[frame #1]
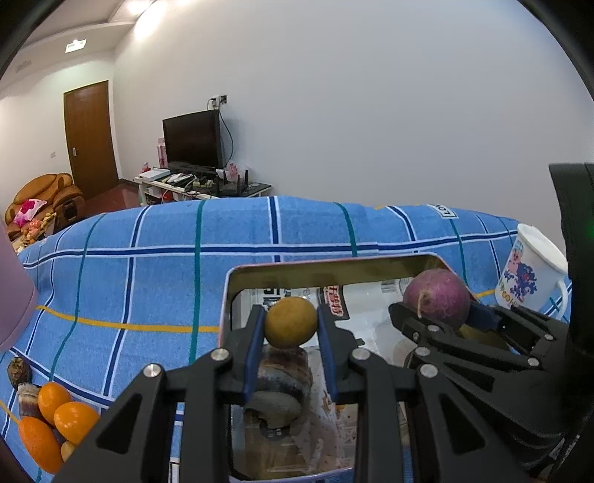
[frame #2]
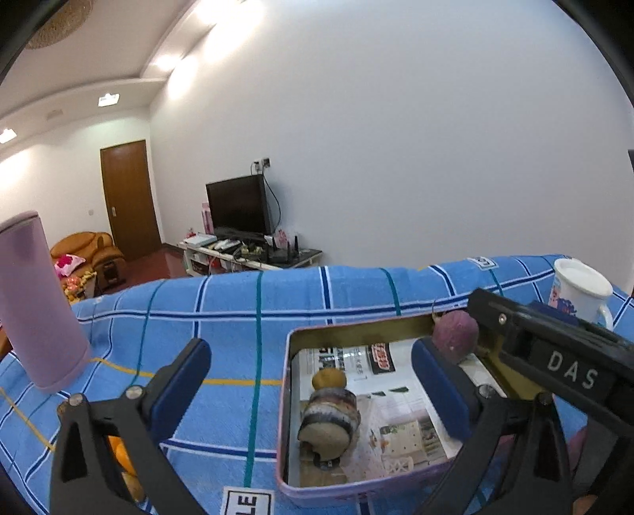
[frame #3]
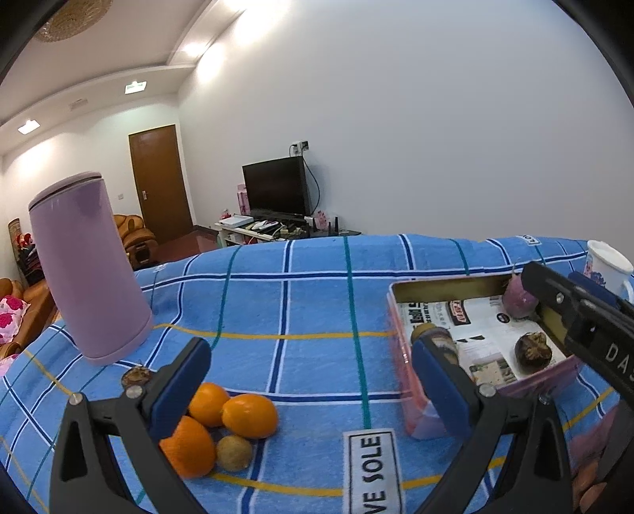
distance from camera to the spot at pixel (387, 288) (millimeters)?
Depth: 277mm.

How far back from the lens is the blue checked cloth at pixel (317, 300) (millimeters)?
I'd say 281mm.

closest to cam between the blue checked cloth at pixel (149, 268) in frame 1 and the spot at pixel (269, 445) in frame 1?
It's the spot at pixel (269, 445) in frame 1.

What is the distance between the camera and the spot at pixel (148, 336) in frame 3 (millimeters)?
Depth: 267mm.

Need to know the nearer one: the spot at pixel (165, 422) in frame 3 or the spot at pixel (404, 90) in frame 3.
The spot at pixel (165, 422) in frame 3 is closer to the camera.

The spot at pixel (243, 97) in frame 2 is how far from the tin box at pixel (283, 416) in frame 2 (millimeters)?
Around 2142mm, point to point.

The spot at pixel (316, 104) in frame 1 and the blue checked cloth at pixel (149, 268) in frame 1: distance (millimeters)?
~1240mm

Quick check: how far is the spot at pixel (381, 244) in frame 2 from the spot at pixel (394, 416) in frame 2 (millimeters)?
Straight line: 1239mm.

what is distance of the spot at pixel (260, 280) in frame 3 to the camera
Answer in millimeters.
Approximately 302mm.

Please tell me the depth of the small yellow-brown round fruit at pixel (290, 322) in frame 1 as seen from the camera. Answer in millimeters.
The small yellow-brown round fruit at pixel (290, 322) in frame 1 sits about 104mm away.

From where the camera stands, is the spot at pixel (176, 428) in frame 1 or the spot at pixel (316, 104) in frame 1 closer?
Should be the spot at pixel (176, 428) in frame 1.

